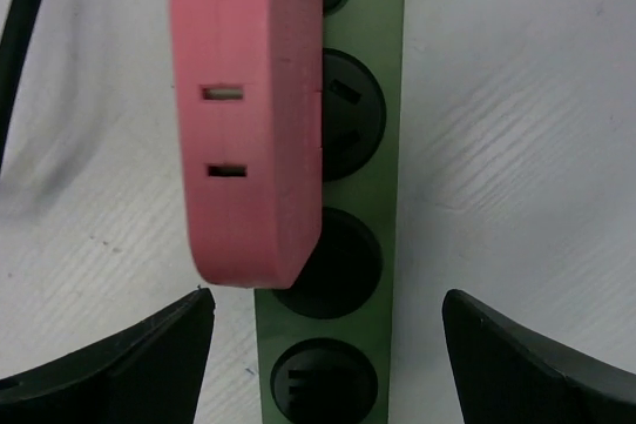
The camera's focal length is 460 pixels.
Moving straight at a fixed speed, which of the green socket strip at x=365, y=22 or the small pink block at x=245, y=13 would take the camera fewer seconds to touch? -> the small pink block
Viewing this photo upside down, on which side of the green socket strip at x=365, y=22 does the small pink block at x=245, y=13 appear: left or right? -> right
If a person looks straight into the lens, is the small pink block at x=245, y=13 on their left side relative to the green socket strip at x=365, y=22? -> no
